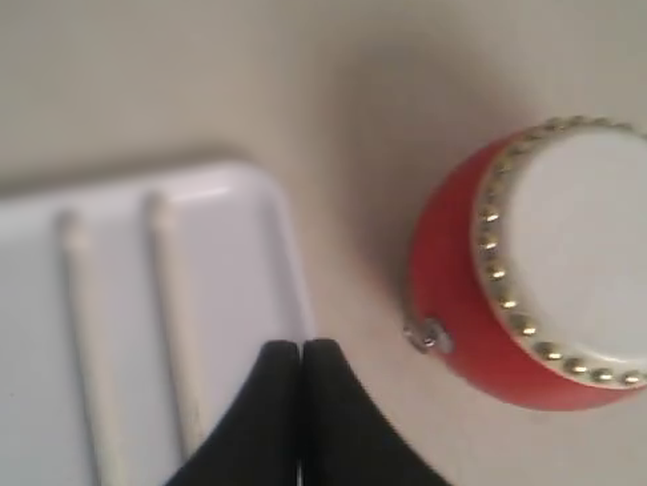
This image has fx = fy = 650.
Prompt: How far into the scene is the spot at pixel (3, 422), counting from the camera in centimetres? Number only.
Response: 31.7

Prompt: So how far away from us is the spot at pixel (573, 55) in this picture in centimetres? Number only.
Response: 43.5

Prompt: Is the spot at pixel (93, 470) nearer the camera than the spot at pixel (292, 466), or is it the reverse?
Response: spot at pixel (292, 466)

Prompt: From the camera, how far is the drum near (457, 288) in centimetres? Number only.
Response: 29.8

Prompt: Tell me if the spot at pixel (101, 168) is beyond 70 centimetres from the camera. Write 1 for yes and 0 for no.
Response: 0

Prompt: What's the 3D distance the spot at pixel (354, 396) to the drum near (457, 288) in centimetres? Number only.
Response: 20.9

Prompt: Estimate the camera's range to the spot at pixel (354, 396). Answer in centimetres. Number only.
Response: 9.6

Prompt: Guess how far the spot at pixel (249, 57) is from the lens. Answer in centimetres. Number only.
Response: 38.6

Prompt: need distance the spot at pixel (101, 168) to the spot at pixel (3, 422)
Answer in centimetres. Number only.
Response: 13.6

